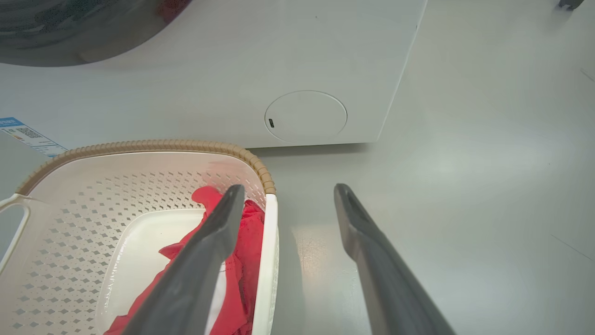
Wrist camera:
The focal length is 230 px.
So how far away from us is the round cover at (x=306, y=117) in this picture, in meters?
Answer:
roughly 0.322 m
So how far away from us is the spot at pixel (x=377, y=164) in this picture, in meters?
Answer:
roughly 0.376 m
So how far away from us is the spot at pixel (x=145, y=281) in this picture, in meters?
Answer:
roughly 0.301 m
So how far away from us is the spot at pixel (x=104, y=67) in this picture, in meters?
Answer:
roughly 0.249 m
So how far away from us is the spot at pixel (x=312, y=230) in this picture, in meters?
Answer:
roughly 0.332 m
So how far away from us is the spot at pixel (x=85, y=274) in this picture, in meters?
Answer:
roughly 0.296 m
